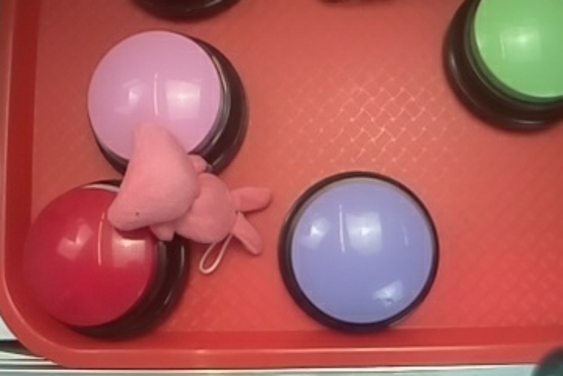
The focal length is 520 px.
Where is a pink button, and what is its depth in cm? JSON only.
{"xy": [159, 77], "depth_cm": 25.3}
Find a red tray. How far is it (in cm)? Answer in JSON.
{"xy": [350, 92], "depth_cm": 28.9}
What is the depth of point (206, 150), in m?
0.260
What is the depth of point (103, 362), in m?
0.272
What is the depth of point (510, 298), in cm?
28.6
